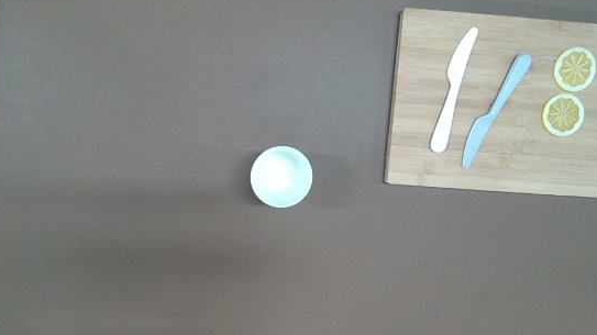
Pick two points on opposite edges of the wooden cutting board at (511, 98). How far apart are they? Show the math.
Real size ≈ 23.8 cm
Opposite edges: (504, 190), (518, 18)
Size in pixels = √((518 − 504)² + (190 − 18)²) = 173 px
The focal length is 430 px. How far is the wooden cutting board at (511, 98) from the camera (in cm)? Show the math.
Depth = focal length × real size ÷ size in pixels = 430 × 23.8 ÷ 173 = 59.2 cm
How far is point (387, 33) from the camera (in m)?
0.59
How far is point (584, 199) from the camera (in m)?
0.62
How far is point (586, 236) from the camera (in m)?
0.63
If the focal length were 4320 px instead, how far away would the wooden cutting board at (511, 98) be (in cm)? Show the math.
Depth = focal length × real size ÷ size in pixels = 4320 × 23.8 ÷ 173 = 594.3 cm
